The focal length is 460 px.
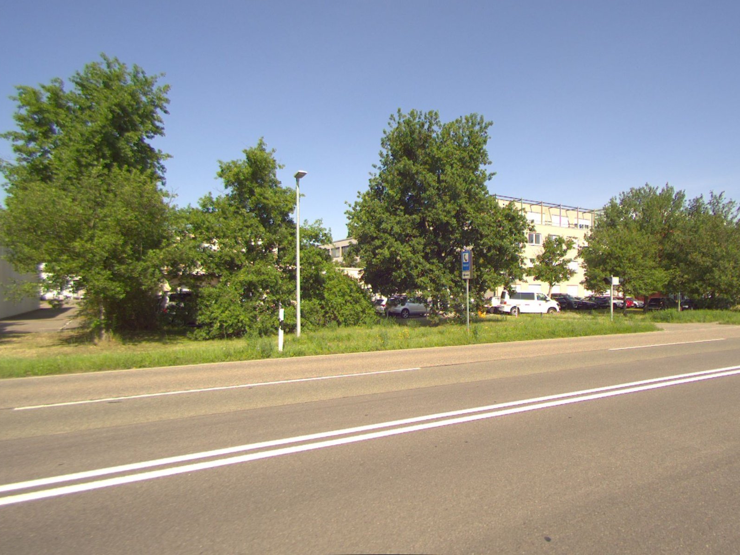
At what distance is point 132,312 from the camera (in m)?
21.5

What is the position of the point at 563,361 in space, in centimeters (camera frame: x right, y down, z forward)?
(376, 158, 869)

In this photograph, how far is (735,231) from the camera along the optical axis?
35587 millimetres

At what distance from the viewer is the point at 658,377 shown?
6868 mm

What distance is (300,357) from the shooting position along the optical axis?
993 centimetres

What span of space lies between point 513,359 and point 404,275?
1283cm

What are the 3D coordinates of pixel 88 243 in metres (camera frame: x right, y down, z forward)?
(-9.39, -1.10, 15.61)

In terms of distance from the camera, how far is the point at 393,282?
23740 mm

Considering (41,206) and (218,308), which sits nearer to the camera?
(41,206)

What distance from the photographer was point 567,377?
7.15 m

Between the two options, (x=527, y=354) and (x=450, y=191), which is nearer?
(x=527, y=354)

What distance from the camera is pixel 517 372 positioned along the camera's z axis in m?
7.71

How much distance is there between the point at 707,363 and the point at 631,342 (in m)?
3.93

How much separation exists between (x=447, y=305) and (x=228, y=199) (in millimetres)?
11625

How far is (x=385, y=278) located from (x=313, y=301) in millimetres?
5177

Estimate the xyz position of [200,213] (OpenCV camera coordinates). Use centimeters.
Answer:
(-743, -268, 2034)

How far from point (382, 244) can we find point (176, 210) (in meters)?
9.18

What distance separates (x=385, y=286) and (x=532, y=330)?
9.47 m

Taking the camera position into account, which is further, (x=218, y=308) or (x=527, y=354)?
(x=218, y=308)

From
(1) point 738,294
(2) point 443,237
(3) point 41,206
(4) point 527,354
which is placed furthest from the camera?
(1) point 738,294

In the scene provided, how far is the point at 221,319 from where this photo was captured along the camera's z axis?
59.7ft

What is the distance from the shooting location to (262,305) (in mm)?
20555

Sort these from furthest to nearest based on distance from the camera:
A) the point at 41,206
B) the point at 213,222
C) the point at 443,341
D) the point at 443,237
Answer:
the point at 443,237 > the point at 213,222 > the point at 41,206 > the point at 443,341
